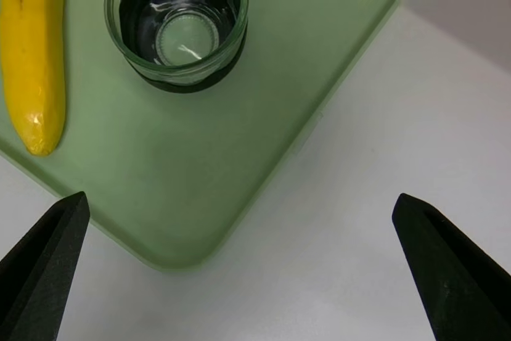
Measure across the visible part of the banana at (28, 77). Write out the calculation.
Actual size ≈ 3.6 cm
Edge pixels: (2, 78), (65, 77)
Apparent size = √((65 - 2)² + (78 - 77)²) = 63 px
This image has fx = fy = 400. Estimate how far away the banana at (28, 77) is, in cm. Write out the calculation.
Depth = focal length × actual size / apparent size = 400 × 3.6 / 63 = 22.9 cm
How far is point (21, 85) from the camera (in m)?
0.235
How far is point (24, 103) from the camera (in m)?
0.237
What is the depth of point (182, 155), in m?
0.261
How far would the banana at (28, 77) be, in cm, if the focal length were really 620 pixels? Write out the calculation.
Depth = focal length × actual size / apparent size = 620 × 3.6 / 63 = 35.4 cm
